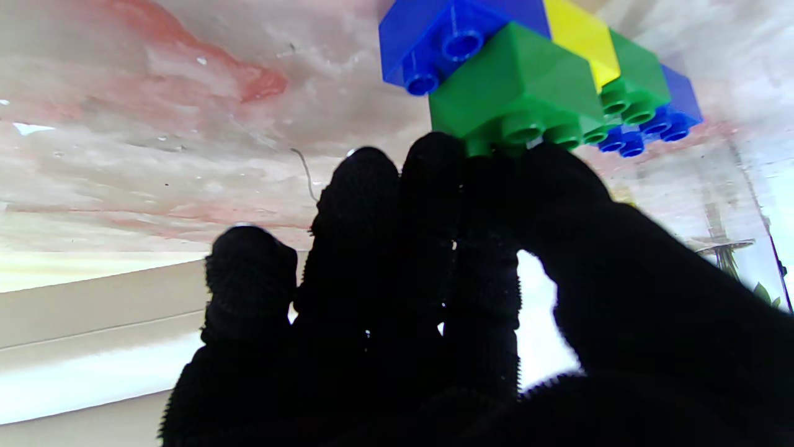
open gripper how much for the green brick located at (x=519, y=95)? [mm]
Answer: 31 mm.
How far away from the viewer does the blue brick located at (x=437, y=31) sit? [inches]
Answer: 3.3 in.
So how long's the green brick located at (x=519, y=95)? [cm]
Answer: 4.3 cm.
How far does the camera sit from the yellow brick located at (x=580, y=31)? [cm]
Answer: 9.6 cm.
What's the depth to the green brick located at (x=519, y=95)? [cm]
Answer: 8.2 cm.
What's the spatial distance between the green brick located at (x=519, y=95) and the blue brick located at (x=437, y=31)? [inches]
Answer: 1.0 in.
